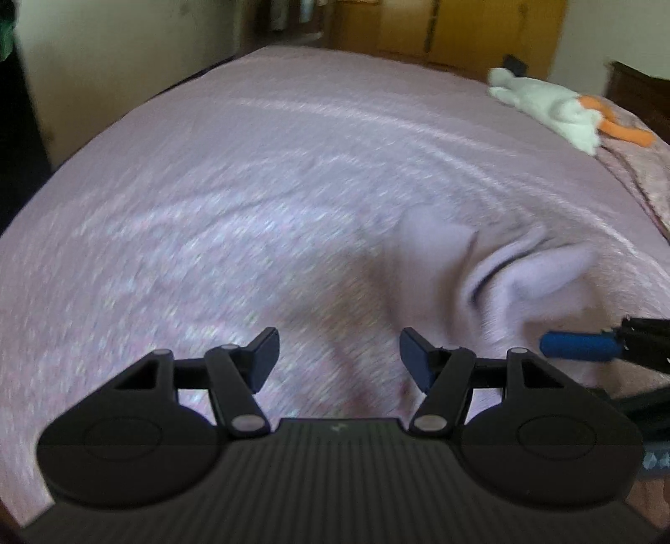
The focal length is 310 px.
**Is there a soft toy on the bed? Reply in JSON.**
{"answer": "yes"}

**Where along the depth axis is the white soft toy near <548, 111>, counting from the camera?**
85.7cm

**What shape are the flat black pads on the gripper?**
Rounded, roughly oval

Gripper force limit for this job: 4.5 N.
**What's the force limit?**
4.5 N

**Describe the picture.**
A black gripper is held over a bed with a shiny pinkish cover, with a crumpled pale cloth nearby and a white and orange soft toy at the far side.

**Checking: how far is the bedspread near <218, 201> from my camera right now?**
32.9cm

